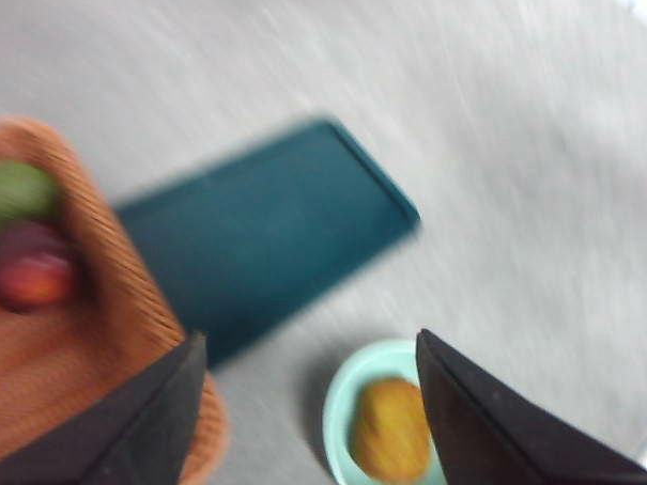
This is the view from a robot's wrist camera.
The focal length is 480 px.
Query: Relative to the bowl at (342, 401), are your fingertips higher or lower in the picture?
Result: higher
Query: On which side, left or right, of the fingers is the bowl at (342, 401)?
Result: right
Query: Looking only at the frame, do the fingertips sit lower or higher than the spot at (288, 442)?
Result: higher
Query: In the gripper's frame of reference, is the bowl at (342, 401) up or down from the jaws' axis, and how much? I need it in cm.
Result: down: 17.6 centimeters
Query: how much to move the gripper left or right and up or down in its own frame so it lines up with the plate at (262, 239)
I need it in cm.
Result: left: 4.6 centimeters and down: 8.8 centimeters
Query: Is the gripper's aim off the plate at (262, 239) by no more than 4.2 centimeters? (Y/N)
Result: N
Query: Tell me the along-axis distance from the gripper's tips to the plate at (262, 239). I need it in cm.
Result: 29.4 centimeters
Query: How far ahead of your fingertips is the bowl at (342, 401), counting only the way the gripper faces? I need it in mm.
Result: 189 millimeters
